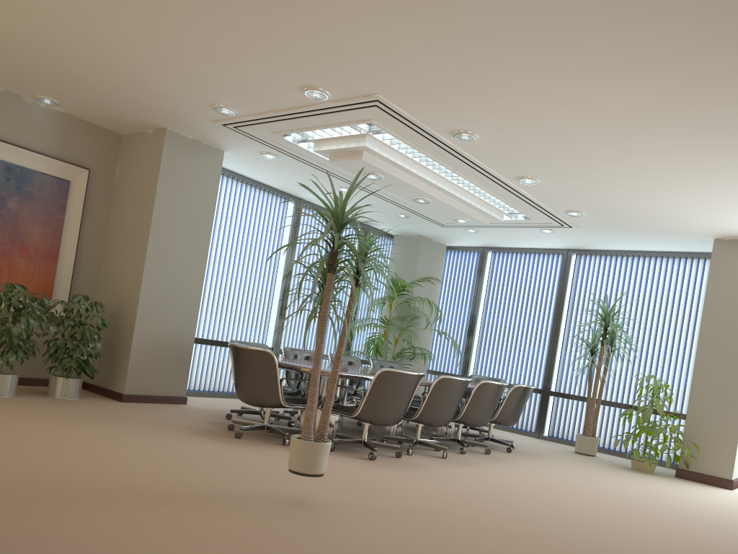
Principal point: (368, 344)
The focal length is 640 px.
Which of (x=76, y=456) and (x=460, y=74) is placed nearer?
(x=76, y=456)

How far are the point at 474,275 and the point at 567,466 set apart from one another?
185 inches

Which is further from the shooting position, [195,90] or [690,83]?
[195,90]

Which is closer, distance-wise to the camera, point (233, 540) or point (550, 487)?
point (233, 540)

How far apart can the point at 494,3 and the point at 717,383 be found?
6.04 m

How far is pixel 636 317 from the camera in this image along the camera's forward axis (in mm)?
9479

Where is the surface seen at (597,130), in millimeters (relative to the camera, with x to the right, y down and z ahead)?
(1857, -1739, 5157)

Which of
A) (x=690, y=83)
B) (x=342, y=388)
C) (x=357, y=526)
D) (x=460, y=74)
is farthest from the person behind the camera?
(x=342, y=388)

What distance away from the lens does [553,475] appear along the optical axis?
661 cm

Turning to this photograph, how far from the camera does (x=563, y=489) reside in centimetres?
586

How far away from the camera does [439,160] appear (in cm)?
660

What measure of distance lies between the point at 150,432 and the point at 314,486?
1831mm

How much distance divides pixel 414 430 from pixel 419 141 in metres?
3.99

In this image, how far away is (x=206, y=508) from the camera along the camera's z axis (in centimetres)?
348

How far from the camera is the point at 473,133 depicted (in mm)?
5661

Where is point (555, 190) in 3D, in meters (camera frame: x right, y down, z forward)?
(2.05, -1.70, 7.00)

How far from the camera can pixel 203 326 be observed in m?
8.60

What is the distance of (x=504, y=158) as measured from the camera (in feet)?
20.4

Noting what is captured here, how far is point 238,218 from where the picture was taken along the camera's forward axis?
8782 millimetres

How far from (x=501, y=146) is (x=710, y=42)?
236cm

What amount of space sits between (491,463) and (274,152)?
13.9 ft

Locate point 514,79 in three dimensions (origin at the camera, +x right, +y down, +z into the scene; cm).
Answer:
(103, -187, 450)

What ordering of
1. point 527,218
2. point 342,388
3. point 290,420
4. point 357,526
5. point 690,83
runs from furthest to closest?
point 527,218 > point 290,420 > point 342,388 > point 690,83 > point 357,526
